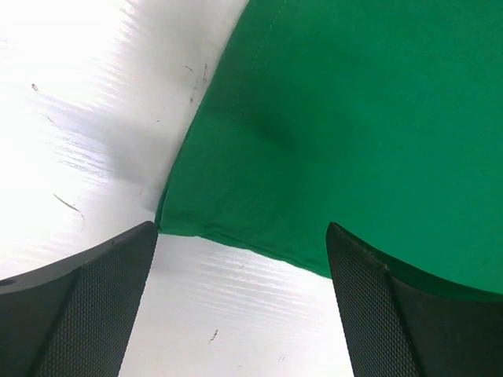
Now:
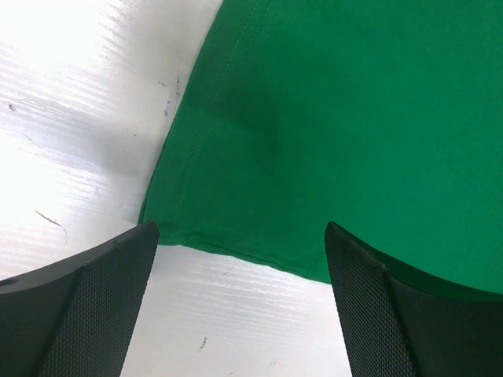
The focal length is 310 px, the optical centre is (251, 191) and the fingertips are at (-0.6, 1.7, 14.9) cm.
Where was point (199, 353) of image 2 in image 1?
[209, 344]
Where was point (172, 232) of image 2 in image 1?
[191, 223]
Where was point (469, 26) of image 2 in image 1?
out of view
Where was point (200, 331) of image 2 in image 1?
[212, 323]
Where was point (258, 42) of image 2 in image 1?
[291, 27]
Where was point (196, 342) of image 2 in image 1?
[207, 334]
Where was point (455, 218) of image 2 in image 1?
[477, 221]
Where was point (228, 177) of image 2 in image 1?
[251, 169]
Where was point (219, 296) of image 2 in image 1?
[233, 289]
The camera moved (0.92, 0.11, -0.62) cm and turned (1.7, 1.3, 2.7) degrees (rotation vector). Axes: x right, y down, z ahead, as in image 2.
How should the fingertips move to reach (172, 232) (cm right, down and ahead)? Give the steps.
In image 1: (191, 223)
Lens distortion: small
Without the rotation = (191, 223) rotated by (-1.7, -1.3, -2.7) degrees = (185, 235)
Parallax in x = 185 - 172 = 13 px
Pixels from centre = 185 - 251 = -66 px
Depth = (focal length * move right - pixels from centre * move ahead) / parallax = (310 * 0.92 - (-66) * (-0.62)) / 13 = (285.2 - 40.92) / 13 = 244.28 / 13 = 18.8 cm
Right of the camera = (x - centre x) * depth / focal length = (172 - 251) * 18.8 / 310 = -4.8 cm
Down from the camera = (y - centre y) * depth / focal length = (232 - 191) * 18.8 / 310 = 2.5 cm
Offset = (right, down, depth) - fingertips = (-4.8, 2.5, 18.8) - (-0.6, 1.7, 14.9) = (-4.2, 0.8, 3.9) cm
Is that point where the fingertips would close? no
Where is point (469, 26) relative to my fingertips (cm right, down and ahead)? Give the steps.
In image 1: out of view, so can't triangulate
Estimated depth: about 18.7 cm
Right of the camera: about 13.3 cm
Down from the camera: about -10.1 cm
Offset = (right, down, depth) - fingertips = (13.3, -10.1, 18.7) - (-0.6, 1.7, 14.9) = (13.9, -11.8, 3.8) cm
Is that point where the fingertips would close? no
